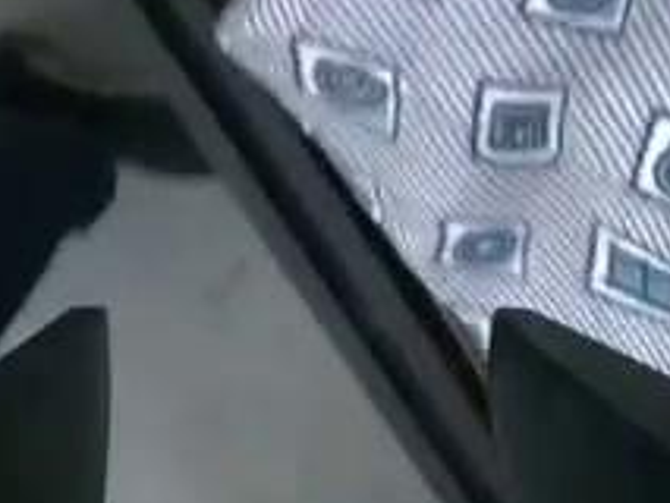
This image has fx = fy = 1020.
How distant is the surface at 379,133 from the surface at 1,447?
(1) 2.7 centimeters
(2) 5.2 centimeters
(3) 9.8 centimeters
(3) 9.8 centimeters
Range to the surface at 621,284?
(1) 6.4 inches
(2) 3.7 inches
(1) 6.4 inches
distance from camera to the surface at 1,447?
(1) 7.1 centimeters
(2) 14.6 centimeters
(1) 7.1 centimeters
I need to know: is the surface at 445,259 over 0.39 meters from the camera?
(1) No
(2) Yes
(1) No
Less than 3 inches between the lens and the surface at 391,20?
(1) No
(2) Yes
(1) No
